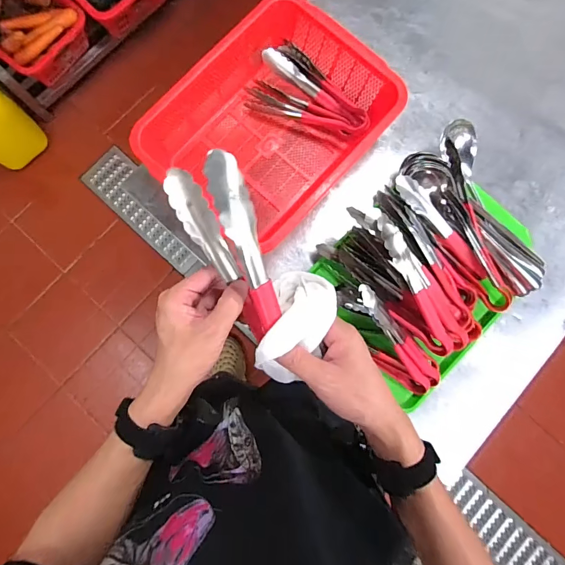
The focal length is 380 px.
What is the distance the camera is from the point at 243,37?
0.650 m

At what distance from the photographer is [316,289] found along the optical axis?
380 mm

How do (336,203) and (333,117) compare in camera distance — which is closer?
(333,117)

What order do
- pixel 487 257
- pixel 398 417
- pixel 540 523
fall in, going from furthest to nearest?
1. pixel 540 523
2. pixel 487 257
3. pixel 398 417

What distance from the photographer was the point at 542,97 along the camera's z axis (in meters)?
0.741

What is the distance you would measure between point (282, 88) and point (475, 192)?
0.400 meters

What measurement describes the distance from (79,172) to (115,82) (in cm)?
39.1

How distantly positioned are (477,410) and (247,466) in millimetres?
479

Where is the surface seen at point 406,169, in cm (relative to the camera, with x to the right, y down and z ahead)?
(22.1, -20.3, 68.3)

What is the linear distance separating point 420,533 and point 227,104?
705 millimetres

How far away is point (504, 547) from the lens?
161.4 centimetres

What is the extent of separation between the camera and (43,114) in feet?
4.545

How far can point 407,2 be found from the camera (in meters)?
0.758

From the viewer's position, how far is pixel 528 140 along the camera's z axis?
74.5 cm

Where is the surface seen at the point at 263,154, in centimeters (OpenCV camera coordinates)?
(-3.7, -24.2, 70.9)

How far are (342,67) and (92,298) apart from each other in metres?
1.235

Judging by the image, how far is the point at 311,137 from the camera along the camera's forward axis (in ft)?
2.372

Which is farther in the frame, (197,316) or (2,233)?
(2,233)

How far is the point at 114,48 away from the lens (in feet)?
4.830

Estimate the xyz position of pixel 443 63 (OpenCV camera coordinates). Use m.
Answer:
(0.314, -0.430, 0.742)

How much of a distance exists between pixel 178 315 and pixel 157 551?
0.179 metres

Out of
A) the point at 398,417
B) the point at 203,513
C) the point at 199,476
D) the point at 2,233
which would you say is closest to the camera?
the point at 203,513

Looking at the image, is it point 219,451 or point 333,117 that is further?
point 333,117
